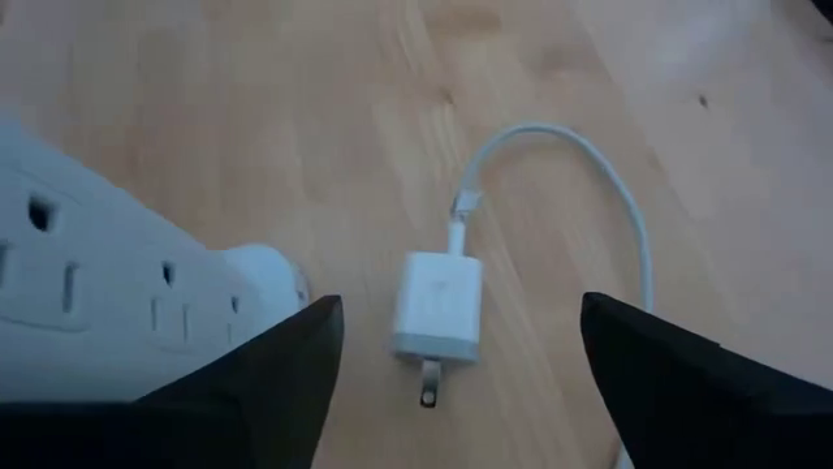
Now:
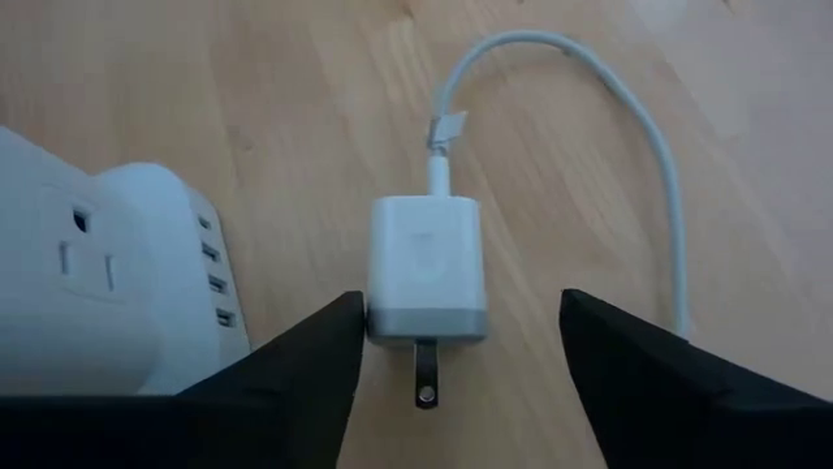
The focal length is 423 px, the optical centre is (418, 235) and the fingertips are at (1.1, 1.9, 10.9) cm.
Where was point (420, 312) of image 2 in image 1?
[430, 338]
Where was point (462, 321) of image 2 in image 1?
[461, 347]
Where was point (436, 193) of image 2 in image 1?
[452, 252]
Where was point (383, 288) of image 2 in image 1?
[405, 318]
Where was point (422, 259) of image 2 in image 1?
[436, 301]
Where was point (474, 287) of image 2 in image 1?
[472, 324]
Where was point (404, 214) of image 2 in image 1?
[426, 267]
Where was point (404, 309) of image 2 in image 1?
[418, 334]
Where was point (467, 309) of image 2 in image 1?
[465, 340]
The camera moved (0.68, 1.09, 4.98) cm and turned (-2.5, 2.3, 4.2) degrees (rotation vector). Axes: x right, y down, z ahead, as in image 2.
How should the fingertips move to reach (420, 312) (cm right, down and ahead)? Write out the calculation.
Same point in image 1: (430, 338)
Lens distortion: small
With the camera's turn undone = (430, 338) rotated by (2.5, -2.3, -4.2) degrees = (420, 318)
Disparity in y = 318 - 312 = 6 px, too small to triangulate
Estimated depth ≈ 11.0 cm
Right of the camera = (x - centre x) · depth / focal length = (420 - 418) · 11.0 / 423 = 0.1 cm
Down from the camera = (y - centre y) · depth / focal length = (312 - 235) · 11.0 / 423 = 2.0 cm
From the fingertips = (right, down, depth) - fingertips = (0.1, 2.0, 11.0) - (1.1, 1.9, 10.9) = (-1.0, 0.1, 0.1) cm
Would closing now pinch that exact spot? yes
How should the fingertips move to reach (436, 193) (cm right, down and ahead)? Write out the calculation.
Same point in image 1: (452, 252)
Lens distortion: small
With the camera's turn undone = (452, 252) rotated by (2.5, -2.3, -4.2) degrees = (435, 232)
Disparity in y = 232 - 193 = 39 px
Pixels from centre = 232 - 235 = -3 px
Depth = (focal length · move down - pixels from centre · move ahead) / disparity = (423 · 1.09 - (-3) · 4.98) / 39 = (461.07 - (-14.94)) / 39 = 476.01 / 39 = 12.2 cm
Right of the camera = (x - centre x) · depth / focal length = (436 - 418) · 12.2 / 423 = 0.5 cm
Down from the camera = (y - centre y) · depth / focal length = (193 - 235) · 12.2 / 423 = -1.2 cm
From the fingertips = (right, down, depth) - fingertips = (0.5, -1.2, 12.2) - (1.1, 1.9, 10.9) = (-0.6, -3.1, 1.3) cm
Would closing now pinch that exact spot? no
